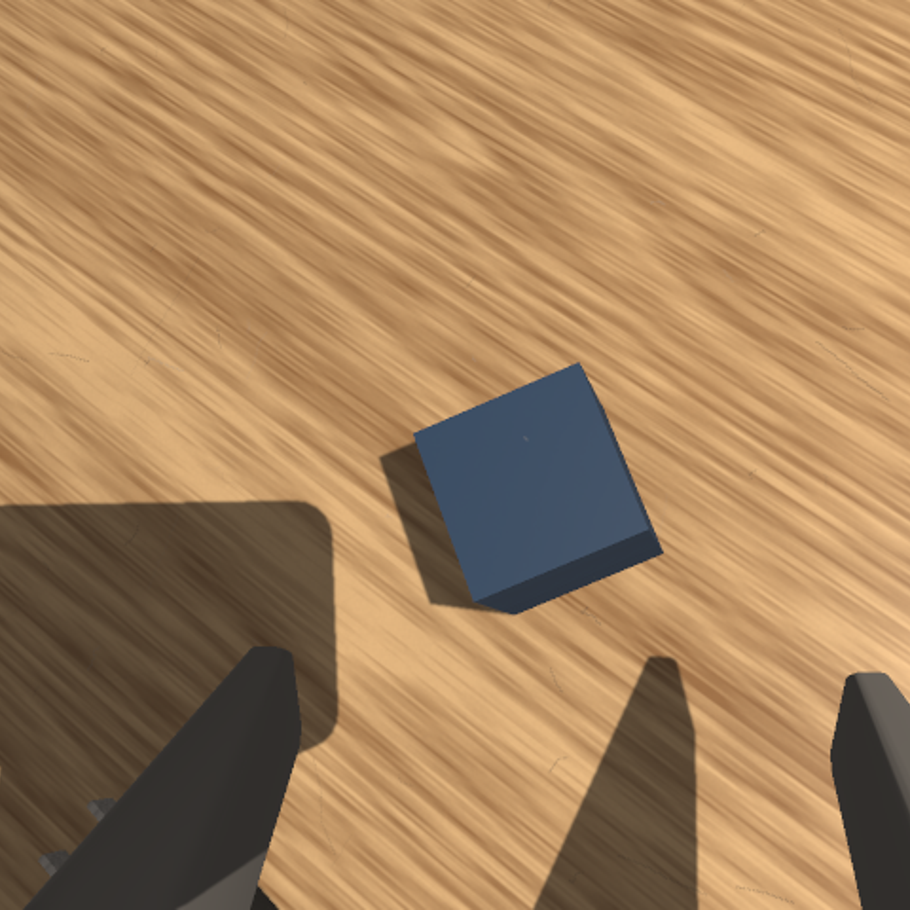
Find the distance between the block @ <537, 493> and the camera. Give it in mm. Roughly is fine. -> Approximately 174 millimeters
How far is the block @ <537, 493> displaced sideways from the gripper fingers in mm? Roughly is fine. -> Left by 6 millimeters
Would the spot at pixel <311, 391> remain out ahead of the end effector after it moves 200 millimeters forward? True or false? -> False
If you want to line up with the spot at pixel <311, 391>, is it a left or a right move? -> Left
